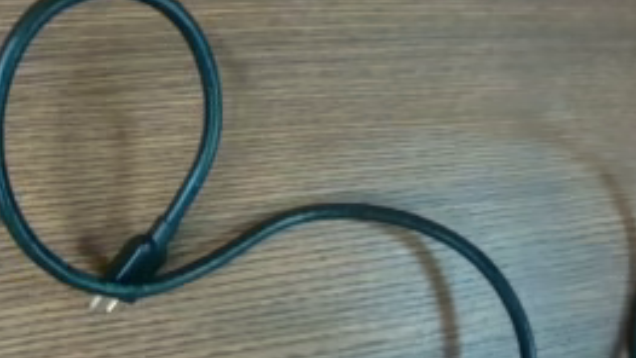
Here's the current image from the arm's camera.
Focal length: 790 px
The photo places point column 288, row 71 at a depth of 0.28 metres.
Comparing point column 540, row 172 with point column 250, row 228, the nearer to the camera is point column 250, row 228.
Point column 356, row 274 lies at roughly 0.28 metres from the camera.
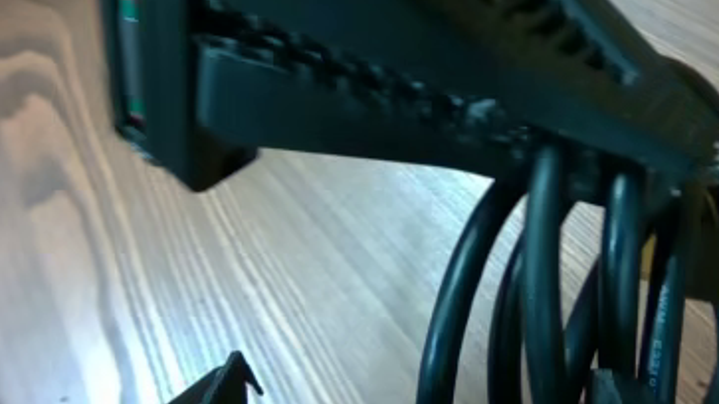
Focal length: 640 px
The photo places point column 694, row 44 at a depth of 0.35 metres.
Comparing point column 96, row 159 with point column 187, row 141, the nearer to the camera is point column 187, row 141.
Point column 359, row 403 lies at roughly 0.35 metres from the camera.
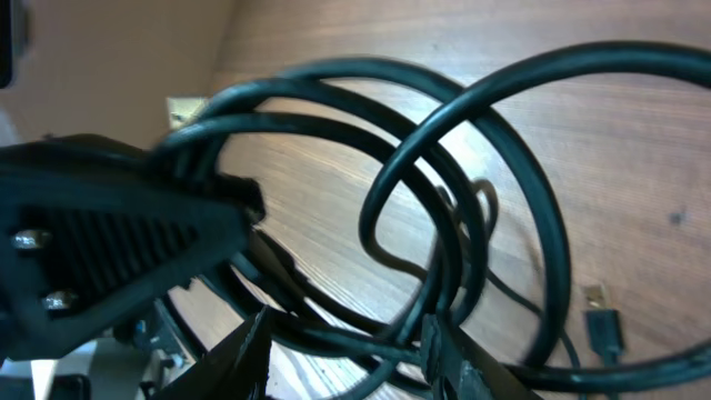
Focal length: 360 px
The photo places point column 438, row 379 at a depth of 0.09 metres.
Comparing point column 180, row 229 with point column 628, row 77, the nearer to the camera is point column 180, row 229.
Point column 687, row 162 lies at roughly 0.24 metres from the camera.
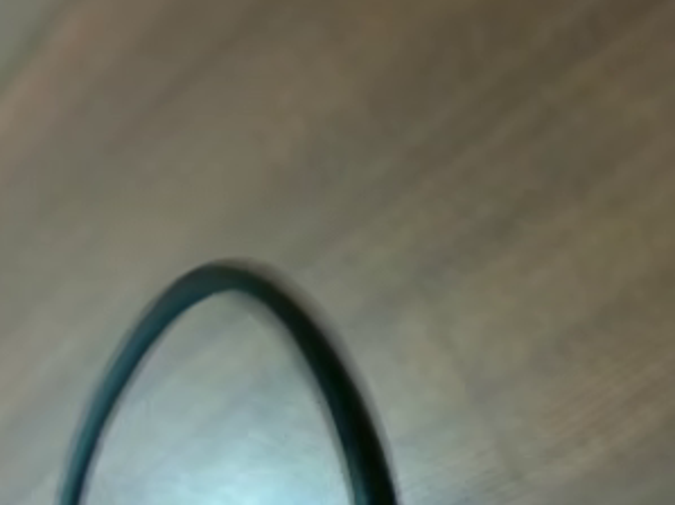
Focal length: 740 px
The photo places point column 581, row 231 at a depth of 0.30 metres.
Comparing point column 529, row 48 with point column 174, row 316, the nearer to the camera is point column 529, row 48.
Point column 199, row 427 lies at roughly 0.39 metres from the camera.
